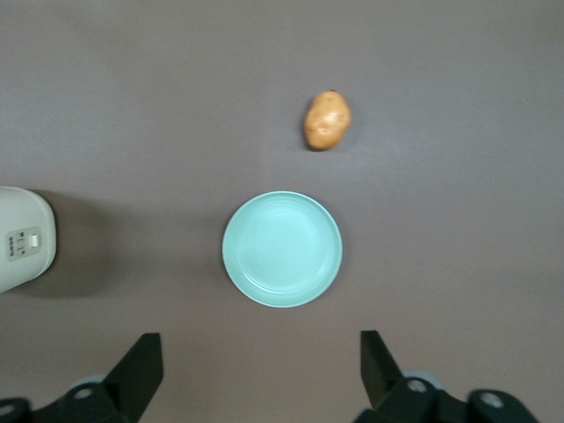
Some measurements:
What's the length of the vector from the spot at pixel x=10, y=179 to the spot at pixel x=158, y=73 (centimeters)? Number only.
31.3
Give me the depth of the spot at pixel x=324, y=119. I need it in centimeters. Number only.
51.4
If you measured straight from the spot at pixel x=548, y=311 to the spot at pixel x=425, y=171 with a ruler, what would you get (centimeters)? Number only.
34.1
